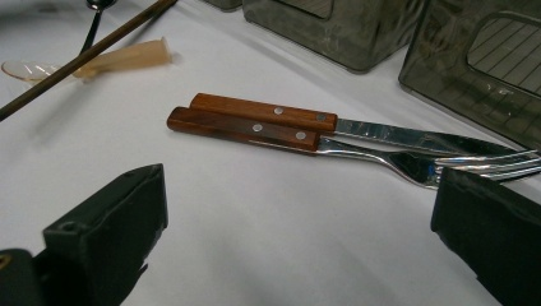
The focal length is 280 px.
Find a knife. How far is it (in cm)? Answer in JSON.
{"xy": [437, 143], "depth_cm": 15.5}
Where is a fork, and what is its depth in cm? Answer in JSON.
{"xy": [417, 166], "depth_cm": 14.8}
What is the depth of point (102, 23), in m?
0.299
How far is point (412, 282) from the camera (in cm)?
11.5
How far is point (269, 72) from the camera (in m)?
0.218
